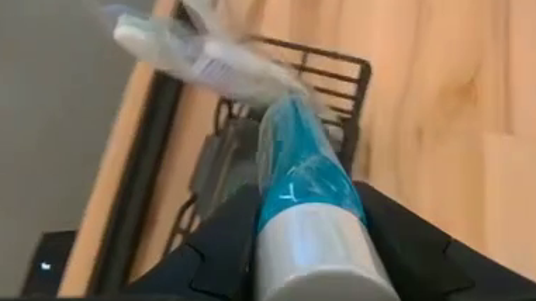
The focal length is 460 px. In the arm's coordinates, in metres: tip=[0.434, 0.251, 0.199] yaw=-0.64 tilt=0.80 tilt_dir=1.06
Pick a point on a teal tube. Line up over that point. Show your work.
Teal tube: at (304, 176)
Spot straight below the gripper: (306, 196)
Gap right in the image ≈ 0.000 m
Gap up in the image ≈ -0.001 m
Image right, in the arm's axes = (cos(yaw), sin(yaw)) = (cos(-0.64), sin(-0.64)) = (0.802, -0.597)
Image up, in the arm's axes = (-sin(yaw), cos(yaw)) = (0.597, 0.802)
Move = gap right × image right + gap up × image up = 0.000 × (0.802, -0.597) + (-0.001) × (0.597, 0.802) = (-0.001, -0.001) m
Goal = tip + move = (0.434, 0.251) + (-0.001, -0.001) = (0.433, 0.250) m
Length of the move = √((-0.001)² + (-0.001)²) = 0.001 m
Lined up before the move (within 0.02 m)? 0.001 < 0.02, so yes
